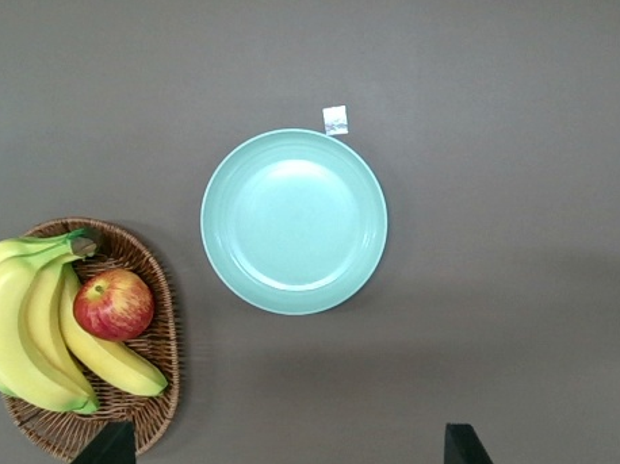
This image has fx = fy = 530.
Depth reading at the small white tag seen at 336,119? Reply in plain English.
Roughly 564 millimeters from the viewpoint.

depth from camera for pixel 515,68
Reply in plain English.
544 millimeters from the camera.

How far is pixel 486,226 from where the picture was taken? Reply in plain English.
Somewhere near 562 millimeters.

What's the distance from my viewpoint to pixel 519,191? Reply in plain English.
Somewhere near 555 millimeters.

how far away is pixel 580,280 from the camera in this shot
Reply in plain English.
Somewhere near 558 millimeters.

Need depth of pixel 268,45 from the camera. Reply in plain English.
Estimated at 565 millimeters.

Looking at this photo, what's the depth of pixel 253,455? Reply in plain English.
Somewhere near 610 millimeters.

